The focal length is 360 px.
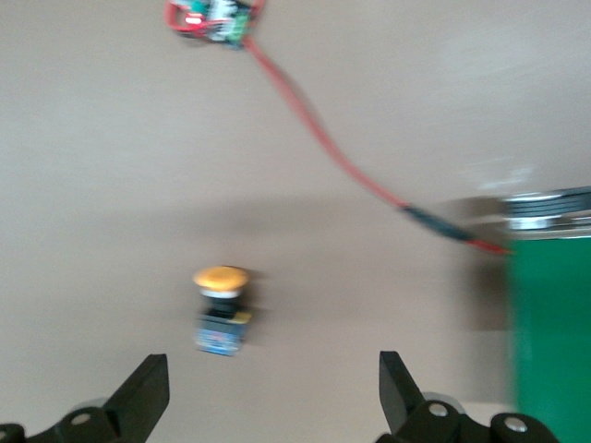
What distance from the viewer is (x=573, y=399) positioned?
9.25 inches

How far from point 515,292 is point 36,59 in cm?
44.8

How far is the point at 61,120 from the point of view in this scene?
1.121 ft

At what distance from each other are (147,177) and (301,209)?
151mm

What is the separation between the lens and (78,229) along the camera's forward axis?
0.365m

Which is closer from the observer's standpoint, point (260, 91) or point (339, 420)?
point (260, 91)

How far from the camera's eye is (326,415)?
0.356 metres

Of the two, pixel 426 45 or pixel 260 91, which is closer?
pixel 426 45

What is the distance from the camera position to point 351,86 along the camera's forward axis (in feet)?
0.936

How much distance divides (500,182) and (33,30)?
0.430 m

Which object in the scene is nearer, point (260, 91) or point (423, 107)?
point (423, 107)

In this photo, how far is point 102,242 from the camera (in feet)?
1.189

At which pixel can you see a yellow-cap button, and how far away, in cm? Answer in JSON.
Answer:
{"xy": [222, 309], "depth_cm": 32.3}

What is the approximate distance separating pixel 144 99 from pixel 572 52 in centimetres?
34.0

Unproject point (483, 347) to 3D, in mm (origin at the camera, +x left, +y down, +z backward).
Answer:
(-161, 107, -310)

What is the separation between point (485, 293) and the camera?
0.984ft

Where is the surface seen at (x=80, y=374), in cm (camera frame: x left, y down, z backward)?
(25.0, 17.1, -40.7)

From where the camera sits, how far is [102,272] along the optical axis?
0.371 meters
